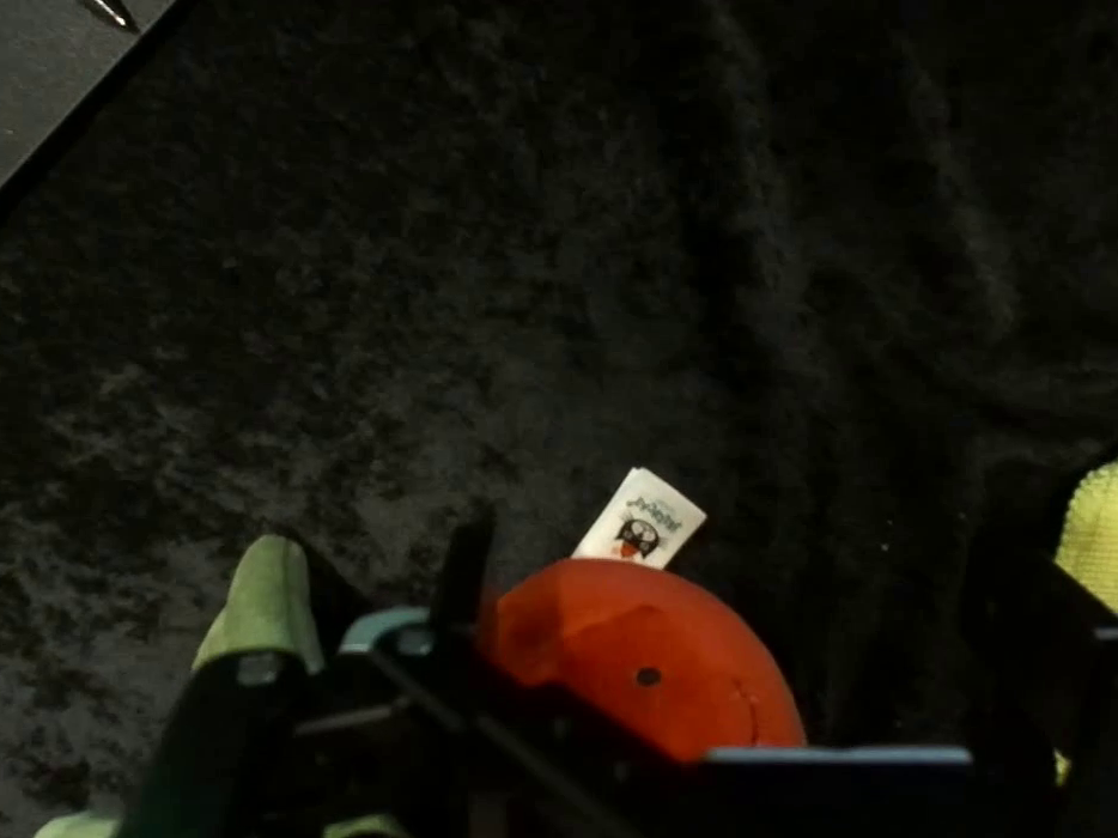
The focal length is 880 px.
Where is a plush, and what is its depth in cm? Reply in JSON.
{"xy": [652, 637], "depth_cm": 14.5}
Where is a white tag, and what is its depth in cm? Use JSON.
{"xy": [643, 522], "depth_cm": 19.4}
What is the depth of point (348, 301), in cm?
22.1
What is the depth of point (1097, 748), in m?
0.09
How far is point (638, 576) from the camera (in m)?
0.16
